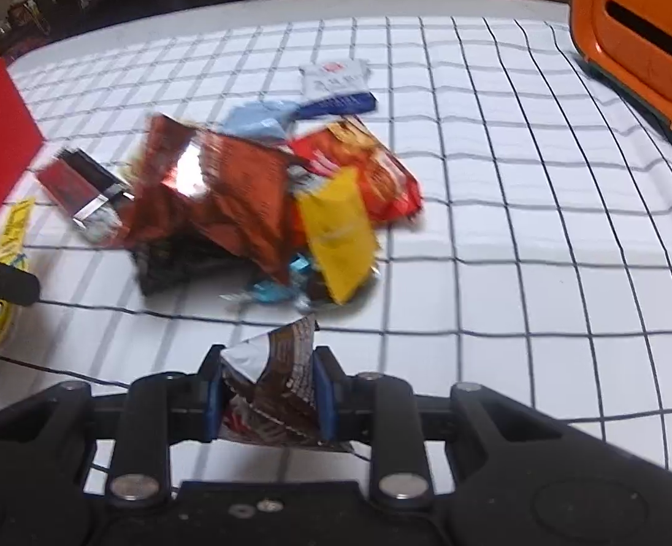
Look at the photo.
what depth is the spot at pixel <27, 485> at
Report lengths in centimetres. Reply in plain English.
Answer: From the viewpoint of this photo, the spot at pixel <27, 485> is 4.8 centimetres away.
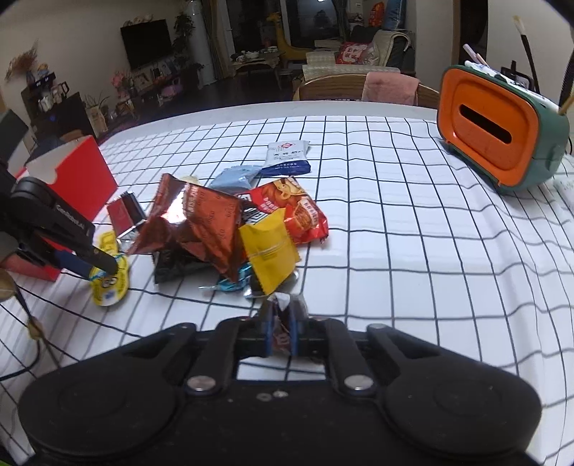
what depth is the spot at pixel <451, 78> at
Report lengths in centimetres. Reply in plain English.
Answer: From the viewpoint of this photo, the spot at pixel <451, 78> is 27.3 centimetres away.
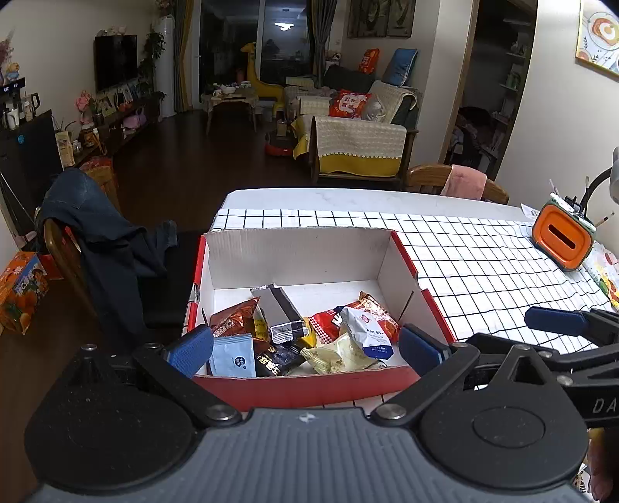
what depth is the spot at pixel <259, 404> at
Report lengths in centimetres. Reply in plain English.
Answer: From the viewpoint of this photo, the spot at pixel <259, 404> is 27.8 centimetres away.
